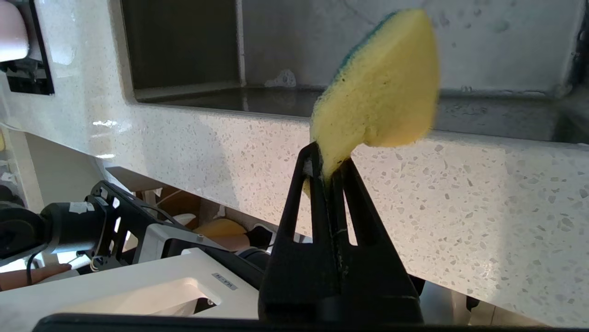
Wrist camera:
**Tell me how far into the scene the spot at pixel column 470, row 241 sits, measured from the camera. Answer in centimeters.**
About 18.1cm.

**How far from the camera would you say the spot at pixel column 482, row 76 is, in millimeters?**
It's 332mm away.

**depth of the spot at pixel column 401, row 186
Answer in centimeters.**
Approximately 20.1cm.

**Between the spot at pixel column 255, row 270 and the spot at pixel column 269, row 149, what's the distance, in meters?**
Around 0.217m.

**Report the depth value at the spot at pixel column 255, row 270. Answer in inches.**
About 16.0in from the camera.

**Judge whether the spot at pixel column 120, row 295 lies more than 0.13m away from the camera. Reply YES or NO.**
YES

